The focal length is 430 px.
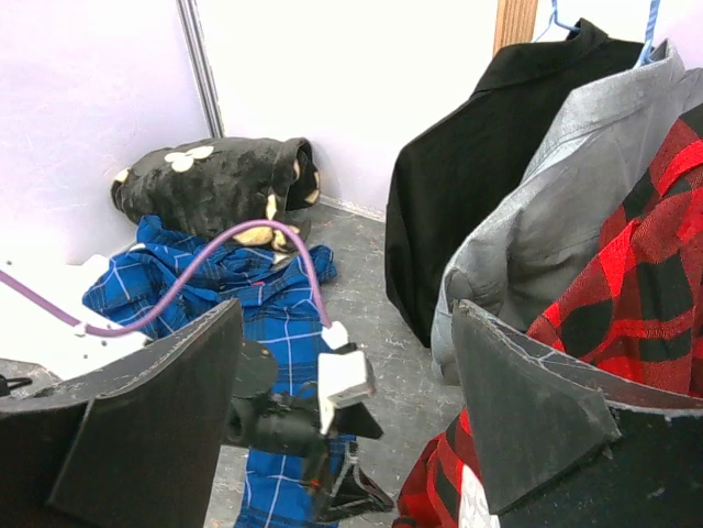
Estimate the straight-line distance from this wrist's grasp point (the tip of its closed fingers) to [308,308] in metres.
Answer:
0.618

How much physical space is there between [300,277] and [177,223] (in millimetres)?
302

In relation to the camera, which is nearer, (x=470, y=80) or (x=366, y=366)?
(x=366, y=366)

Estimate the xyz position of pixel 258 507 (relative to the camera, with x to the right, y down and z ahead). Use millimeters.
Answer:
(-115, 301, 529)

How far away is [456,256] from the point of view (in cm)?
39.8

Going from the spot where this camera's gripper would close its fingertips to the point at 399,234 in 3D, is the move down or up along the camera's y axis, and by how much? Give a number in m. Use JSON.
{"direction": "up", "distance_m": 0.054}

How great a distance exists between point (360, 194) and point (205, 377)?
906mm

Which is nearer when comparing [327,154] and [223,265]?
[223,265]

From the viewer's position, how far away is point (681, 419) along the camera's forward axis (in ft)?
0.156

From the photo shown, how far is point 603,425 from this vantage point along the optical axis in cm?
6.2

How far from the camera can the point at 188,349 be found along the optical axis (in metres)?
0.100

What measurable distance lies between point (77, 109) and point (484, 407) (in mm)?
995

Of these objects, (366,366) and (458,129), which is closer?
(366,366)

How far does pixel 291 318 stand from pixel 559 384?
2.246ft

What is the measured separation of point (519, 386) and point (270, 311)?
69.4 centimetres

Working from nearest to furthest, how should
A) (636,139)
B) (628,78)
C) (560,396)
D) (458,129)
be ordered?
(560,396) → (628,78) → (636,139) → (458,129)

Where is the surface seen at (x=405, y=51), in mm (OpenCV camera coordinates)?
(97, -380, 757)

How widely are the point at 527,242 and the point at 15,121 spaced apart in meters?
0.880

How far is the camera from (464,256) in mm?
395

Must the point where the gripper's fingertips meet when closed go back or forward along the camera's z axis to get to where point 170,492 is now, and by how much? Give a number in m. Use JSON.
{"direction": "back", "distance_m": 0.060}

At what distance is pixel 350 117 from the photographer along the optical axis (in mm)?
895

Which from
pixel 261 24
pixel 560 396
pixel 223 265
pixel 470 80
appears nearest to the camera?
pixel 560 396

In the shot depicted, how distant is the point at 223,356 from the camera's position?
0.127 m

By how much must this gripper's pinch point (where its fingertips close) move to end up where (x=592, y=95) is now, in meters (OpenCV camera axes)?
(0.192, -0.151, 0.185)

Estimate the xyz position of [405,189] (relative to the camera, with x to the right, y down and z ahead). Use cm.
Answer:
(6.4, -8.8, 50.2)

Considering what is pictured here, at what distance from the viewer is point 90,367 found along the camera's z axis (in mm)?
362

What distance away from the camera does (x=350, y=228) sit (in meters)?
0.978
